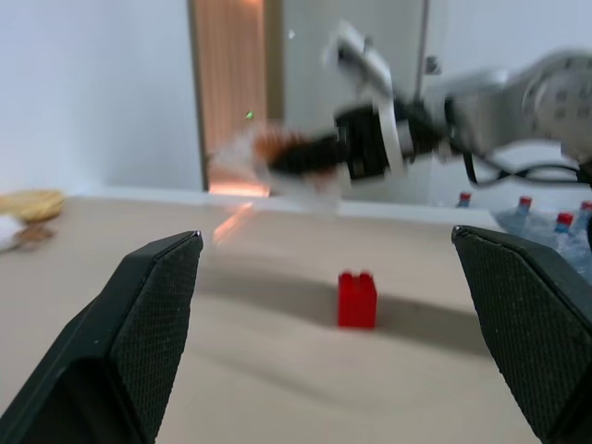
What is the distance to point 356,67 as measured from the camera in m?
0.27

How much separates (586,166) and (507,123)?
2.66 inches

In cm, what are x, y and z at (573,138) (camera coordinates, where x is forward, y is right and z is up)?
(24.8, 19.1, 5.9)

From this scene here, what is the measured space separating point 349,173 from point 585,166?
172 mm

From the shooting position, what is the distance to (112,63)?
0.81 metres

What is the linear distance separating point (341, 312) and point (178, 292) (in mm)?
231

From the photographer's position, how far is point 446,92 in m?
0.28

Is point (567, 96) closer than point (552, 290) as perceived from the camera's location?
No

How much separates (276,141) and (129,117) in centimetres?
68.6

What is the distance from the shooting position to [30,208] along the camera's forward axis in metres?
0.57

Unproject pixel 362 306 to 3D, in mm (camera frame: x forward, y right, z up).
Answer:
(293, 53, -67)

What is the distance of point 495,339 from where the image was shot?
81 mm

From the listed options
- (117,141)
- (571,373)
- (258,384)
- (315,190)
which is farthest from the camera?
(117,141)

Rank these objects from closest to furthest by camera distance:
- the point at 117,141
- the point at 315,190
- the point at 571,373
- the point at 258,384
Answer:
the point at 571,373 < the point at 258,384 < the point at 315,190 < the point at 117,141

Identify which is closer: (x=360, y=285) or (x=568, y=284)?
(x=568, y=284)

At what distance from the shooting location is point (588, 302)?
0.199 ft

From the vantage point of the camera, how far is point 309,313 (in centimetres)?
31.8

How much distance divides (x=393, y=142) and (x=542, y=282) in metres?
0.22

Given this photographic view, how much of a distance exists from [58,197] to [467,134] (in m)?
0.66

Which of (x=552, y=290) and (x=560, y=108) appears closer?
(x=552, y=290)

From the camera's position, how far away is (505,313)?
0.251 feet

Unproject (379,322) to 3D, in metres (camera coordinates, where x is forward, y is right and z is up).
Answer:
(0.307, 0.070, -0.084)

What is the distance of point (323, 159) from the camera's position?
29.1 centimetres
